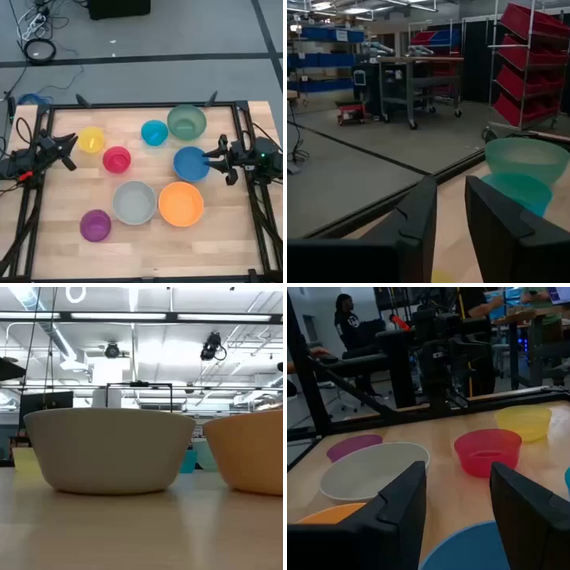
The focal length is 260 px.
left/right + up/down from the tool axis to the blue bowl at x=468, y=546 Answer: 2.4 cm right, 12.8 cm down
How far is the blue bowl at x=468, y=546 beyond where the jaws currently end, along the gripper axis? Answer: 8.6 cm
